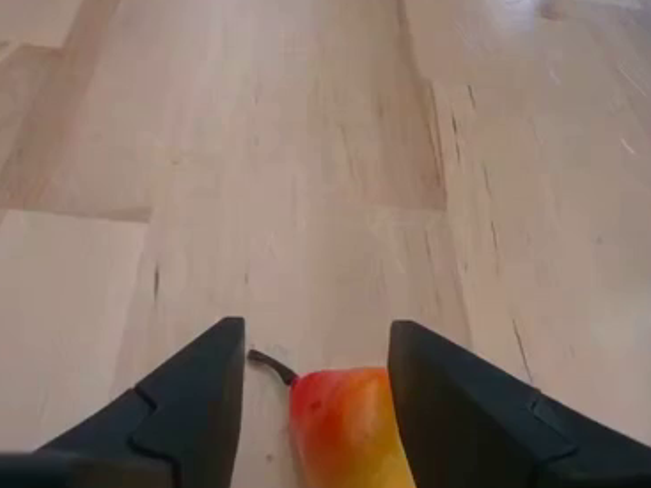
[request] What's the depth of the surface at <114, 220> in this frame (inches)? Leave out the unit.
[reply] 6.4
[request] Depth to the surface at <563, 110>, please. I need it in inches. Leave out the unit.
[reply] 9.5
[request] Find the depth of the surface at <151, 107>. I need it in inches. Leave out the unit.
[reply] 7.7
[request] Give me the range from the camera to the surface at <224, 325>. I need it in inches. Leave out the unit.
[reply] 3.9
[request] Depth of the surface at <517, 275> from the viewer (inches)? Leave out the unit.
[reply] 7.1
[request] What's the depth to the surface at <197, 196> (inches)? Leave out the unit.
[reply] 6.9
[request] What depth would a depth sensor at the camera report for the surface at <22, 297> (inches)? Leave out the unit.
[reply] 5.6
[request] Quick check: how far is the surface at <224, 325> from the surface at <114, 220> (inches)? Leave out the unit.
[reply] 3.1
